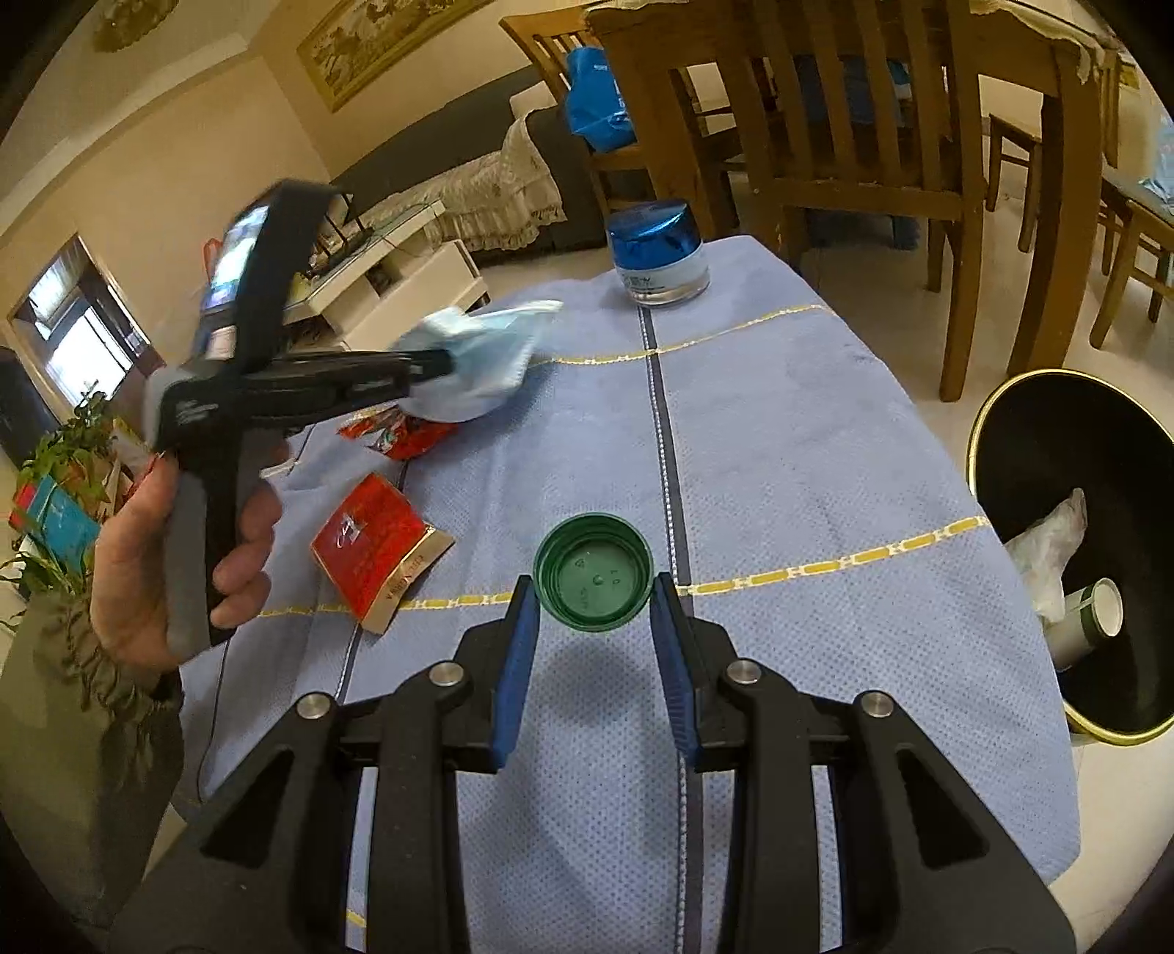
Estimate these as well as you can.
The green cap at pixel (593, 564) width (cm)?
3cm
In this picture, how far from the camera is the blue-lidded jar at pixel (654, 240) (cm)?
26cm
How far is it from the blue-lidded jar at pixel (654, 240) over to the green cap at pixel (593, 564) (cm)?
23cm
Tell me how far into the scene the green cap at pixel (593, 564) sits, measured from the camera. Give it in cm.
12cm
